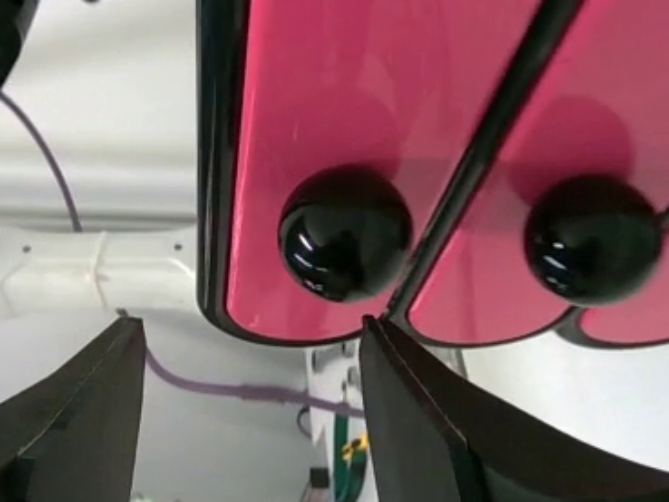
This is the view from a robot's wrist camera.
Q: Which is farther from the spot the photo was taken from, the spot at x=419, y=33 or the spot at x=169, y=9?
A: the spot at x=169, y=9
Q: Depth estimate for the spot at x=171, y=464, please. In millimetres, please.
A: about 1669 millimetres
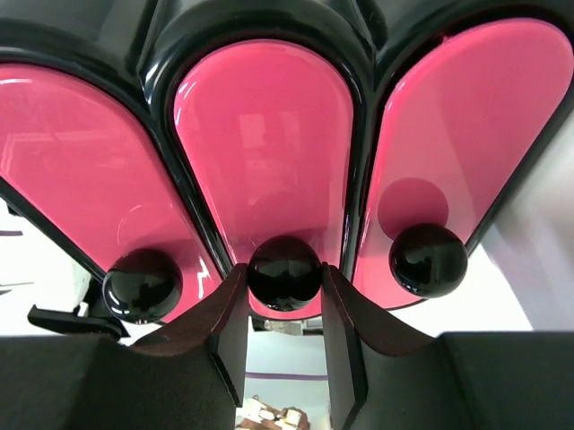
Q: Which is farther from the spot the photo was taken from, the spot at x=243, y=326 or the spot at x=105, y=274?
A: the spot at x=105, y=274
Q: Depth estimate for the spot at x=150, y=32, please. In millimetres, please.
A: about 87 millimetres
